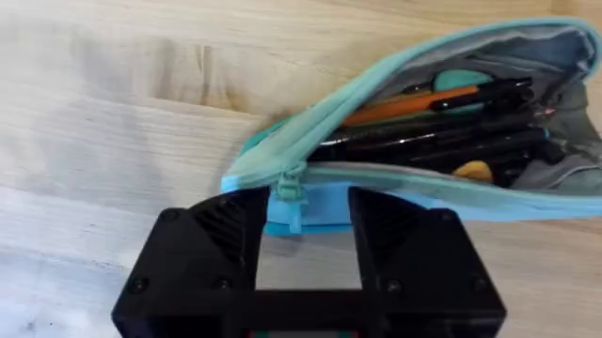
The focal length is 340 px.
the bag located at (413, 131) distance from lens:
22cm
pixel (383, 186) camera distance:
19cm
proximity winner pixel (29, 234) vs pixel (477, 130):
pixel (477, 130)
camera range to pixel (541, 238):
26cm
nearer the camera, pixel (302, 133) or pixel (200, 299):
pixel (200, 299)
